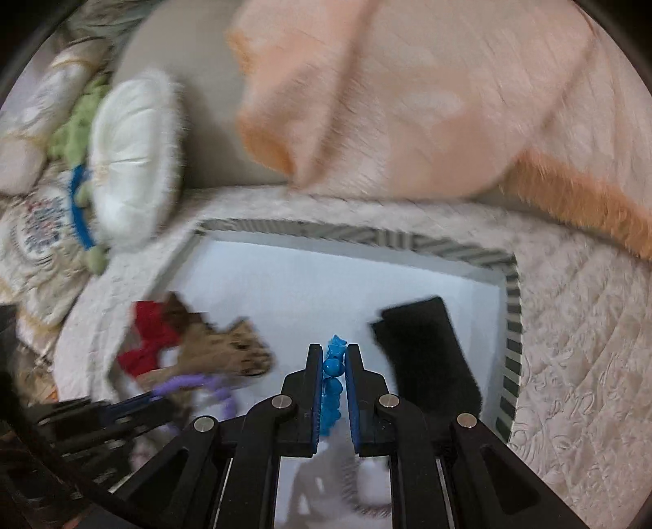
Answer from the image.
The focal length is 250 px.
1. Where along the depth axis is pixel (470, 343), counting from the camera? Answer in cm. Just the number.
15.3
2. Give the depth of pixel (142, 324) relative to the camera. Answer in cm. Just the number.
20.7
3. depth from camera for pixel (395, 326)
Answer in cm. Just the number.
14.7
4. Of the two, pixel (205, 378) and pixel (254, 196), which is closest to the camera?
pixel (205, 378)
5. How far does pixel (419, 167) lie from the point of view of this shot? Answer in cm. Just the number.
21.4
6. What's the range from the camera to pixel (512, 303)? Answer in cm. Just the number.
13.2
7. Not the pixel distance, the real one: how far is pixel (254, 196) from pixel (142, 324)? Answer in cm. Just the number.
25.6
